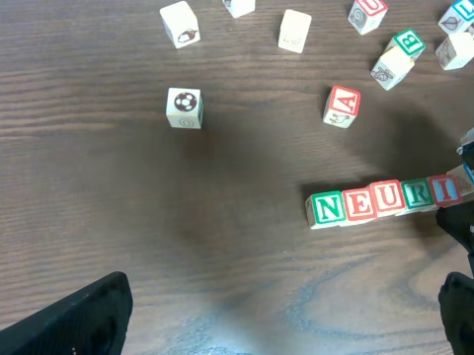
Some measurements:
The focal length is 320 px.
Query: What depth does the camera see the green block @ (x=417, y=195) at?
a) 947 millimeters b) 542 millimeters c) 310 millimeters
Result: c)
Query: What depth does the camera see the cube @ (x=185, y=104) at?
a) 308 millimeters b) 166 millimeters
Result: a)
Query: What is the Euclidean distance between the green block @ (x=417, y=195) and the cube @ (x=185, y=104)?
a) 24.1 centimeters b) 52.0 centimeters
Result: a)
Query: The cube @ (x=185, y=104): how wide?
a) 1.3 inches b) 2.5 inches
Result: a)
